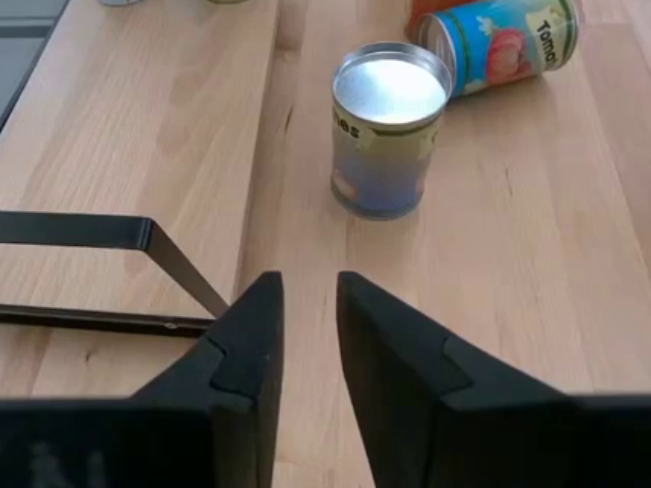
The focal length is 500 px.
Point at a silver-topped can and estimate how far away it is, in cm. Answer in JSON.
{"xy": [393, 79], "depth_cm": 28.6}
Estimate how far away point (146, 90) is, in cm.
37.7
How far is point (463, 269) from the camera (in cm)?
32.1
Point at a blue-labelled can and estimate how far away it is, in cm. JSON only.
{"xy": [501, 40], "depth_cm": 35.0}
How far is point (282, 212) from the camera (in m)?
0.360
